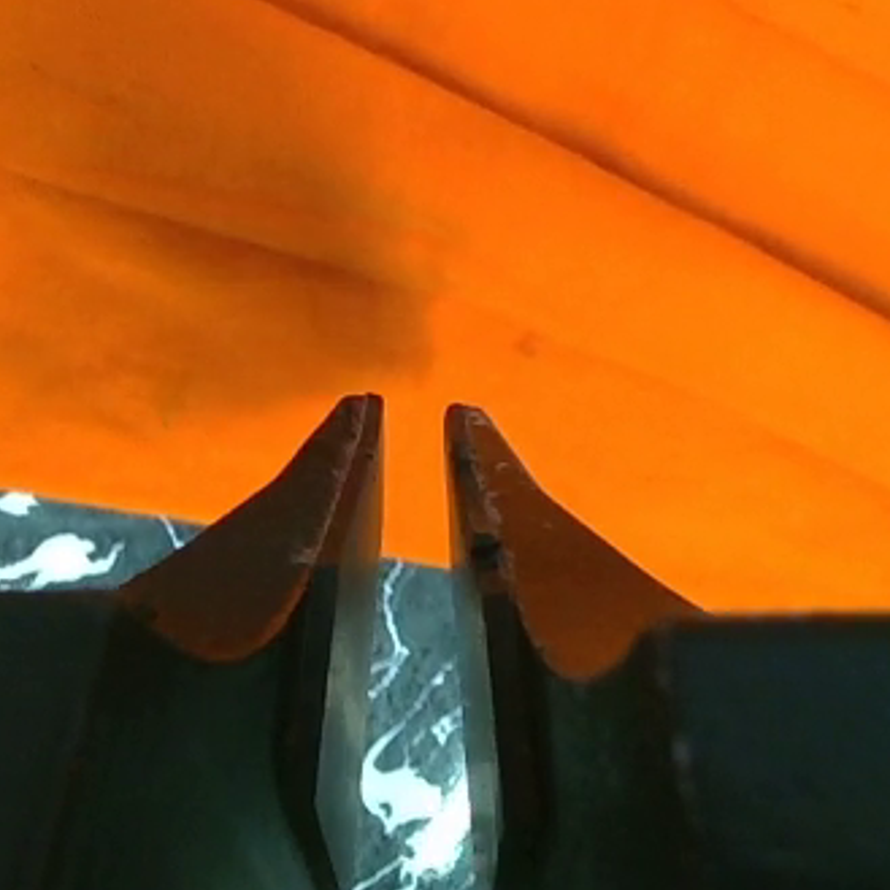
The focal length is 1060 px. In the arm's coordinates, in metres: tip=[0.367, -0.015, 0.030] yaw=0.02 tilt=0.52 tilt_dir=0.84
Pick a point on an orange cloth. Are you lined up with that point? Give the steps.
Orange cloth: at (112, 50)
Spot straight below the gripper: (375, 374)
Gap right in the image ≈ -0.033 m
Gap up in the image ≈ 0.055 m
Image right, in the arm's axes = (cos(yaw), sin(yaw)) = (cos(0.02), sin(0.02)) = (1.000, 0.020)
Image up, in the arm's axes = (-sin(yaw), cos(yaw)) = (-0.020, 1.000)
Move = gap right × image right + gap up × image up = -0.033 × (1.000, 0.020) + 0.055 × (-0.020, 1.000) = (-0.034, 0.054) m
Target = tip + move = (0.367, -0.015) + (-0.034, 0.054) = (0.333, 0.039) m
Distance to move = √((-0.034)² + 0.054²) = 0.064 m
Lined up (within 0.02 m)? 0.064 ≥ 0.02, so no
